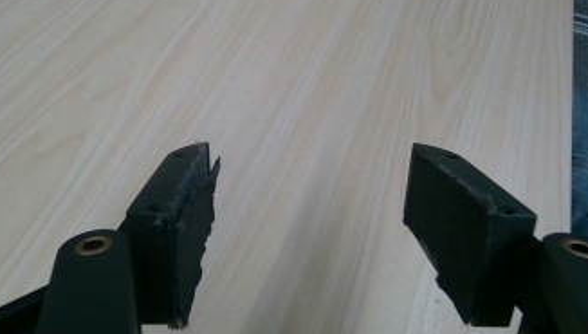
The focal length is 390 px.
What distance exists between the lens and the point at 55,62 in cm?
22.2

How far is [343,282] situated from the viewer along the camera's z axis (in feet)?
0.551

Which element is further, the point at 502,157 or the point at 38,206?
the point at 502,157

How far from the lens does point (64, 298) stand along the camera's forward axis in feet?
0.179

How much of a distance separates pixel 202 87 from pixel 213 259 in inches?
3.86

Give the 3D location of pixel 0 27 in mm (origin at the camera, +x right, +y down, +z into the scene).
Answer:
(-186, -88, 234)

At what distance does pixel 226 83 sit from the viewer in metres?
0.218

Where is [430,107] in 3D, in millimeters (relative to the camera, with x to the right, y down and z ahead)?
(74, -33, 216)

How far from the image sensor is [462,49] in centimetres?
24.0

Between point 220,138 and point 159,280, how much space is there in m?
0.135

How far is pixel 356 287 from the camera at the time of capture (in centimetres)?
16.7

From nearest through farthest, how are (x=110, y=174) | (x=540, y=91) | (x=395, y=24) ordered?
1. (x=110, y=174)
2. (x=540, y=91)
3. (x=395, y=24)

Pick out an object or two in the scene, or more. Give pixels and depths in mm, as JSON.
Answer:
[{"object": "bare pale wood-grain table", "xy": [165, 40], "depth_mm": 234}]

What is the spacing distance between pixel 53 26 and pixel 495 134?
0.270 metres

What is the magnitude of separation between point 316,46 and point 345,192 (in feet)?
0.323

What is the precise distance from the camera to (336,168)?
195 mm

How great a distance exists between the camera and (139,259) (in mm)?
70

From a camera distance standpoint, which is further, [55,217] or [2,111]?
[2,111]
